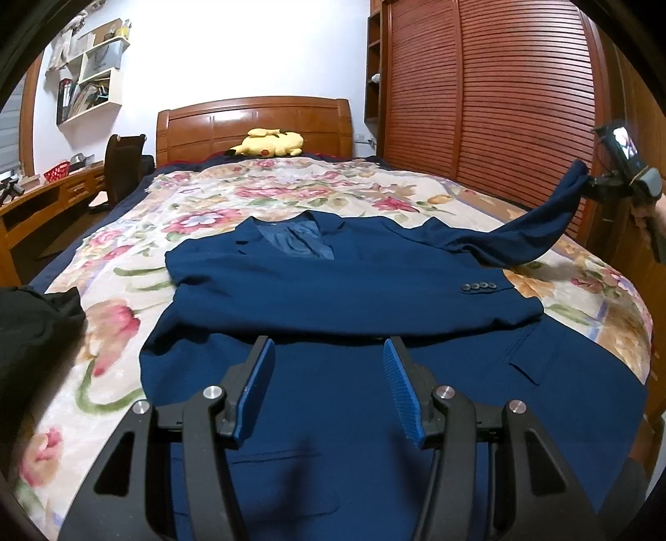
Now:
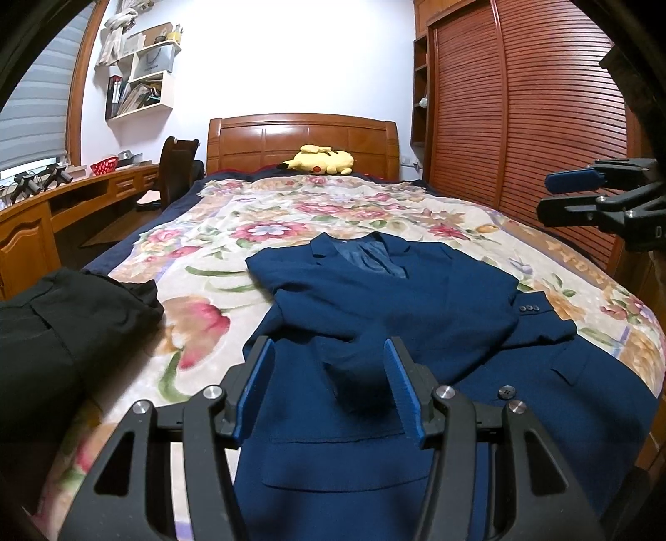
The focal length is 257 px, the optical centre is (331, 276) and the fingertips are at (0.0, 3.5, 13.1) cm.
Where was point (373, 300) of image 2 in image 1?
[279, 289]
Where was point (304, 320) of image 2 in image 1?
[198, 316]
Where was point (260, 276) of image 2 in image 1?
[169, 272]
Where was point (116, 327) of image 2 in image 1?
[33, 340]
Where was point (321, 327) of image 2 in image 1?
[213, 323]
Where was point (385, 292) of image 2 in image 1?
[299, 277]
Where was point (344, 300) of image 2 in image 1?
[243, 291]
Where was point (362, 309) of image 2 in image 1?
[264, 299]
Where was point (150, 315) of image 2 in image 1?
[66, 324]
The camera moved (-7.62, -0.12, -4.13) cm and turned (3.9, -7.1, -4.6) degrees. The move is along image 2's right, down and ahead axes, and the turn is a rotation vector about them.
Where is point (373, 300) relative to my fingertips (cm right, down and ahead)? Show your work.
Match in image 1: (279, 289)
Lens distortion: small
With the camera's turn undone = (279, 289) rotated by (-3.9, 7.1, 4.6) degrees = (310, 303)
Disparity in x = 310 - 373 = -63 px
Pixels from centre = 310 - 331 = -21 px
Depth = (focal length * move right - pixels from centre * move ahead) / disparity = (257 * (-7.62) - (-21) * (-4.13)) / (-63) = (-1958.34 - 86.73) / (-63) = -2045.07 / (-63) = 32.5 cm
Right of the camera = (x - centre x) * depth / focal length = (373 - 331) * 32.5 / 257 = 5.3 cm
Down from the camera = (y - centre y) * depth / focal length = (300 - 276) * 32.5 / 257 = 3.0 cm
Offset = (right, down, depth) - fingertips = (5.3, 3.0, 32.5) - (0.0, 3.5, 13.1) = (5.3, -0.5, 19.4) cm
Between the fingers? no
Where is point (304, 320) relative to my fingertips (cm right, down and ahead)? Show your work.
Match in image 1: (198, 316)
Lens distortion: too large to triangulate
Depth: about 27.6 cm
Right of the camera = (x - centre x) * depth / focal length = (304 - 331) * 27.6 / 257 = -2.9 cm
Down from the camera = (y - centre y) * depth / focal length = (320 - 276) * 27.6 / 257 = 4.7 cm
Offset = (right, down, depth) - fingertips = (-2.9, 4.7, 27.6) - (0.0, 3.5, 13.1) = (-2.9, 1.2, 14.5) cm
Between the fingers? no
